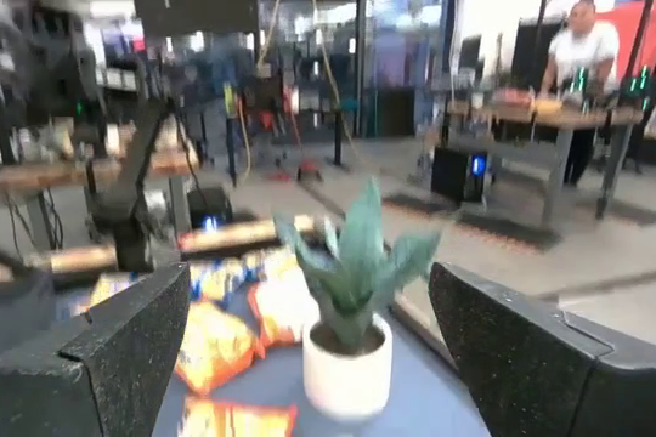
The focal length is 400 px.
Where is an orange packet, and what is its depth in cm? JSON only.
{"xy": [215, 419], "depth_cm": 37.1}
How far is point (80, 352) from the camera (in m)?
0.060
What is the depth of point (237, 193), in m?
3.679
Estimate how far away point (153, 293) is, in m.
0.084
